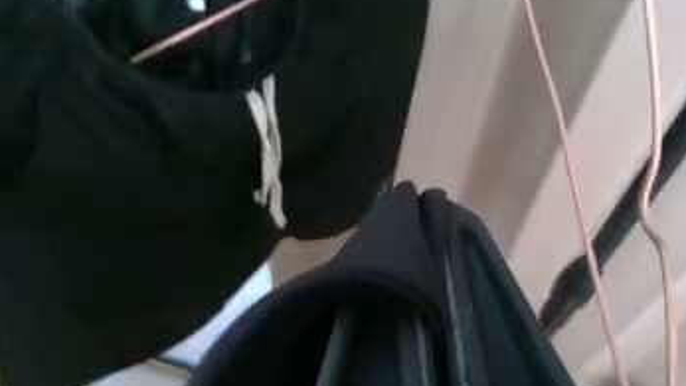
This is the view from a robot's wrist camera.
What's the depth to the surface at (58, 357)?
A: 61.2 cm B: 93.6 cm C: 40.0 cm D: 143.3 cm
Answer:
A
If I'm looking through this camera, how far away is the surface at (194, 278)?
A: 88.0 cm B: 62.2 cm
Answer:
B
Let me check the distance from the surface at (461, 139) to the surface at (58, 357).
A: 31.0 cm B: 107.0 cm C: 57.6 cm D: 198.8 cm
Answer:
C
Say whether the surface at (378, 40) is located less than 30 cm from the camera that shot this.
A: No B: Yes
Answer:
A
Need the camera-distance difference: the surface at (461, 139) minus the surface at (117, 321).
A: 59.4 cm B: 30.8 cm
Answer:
B
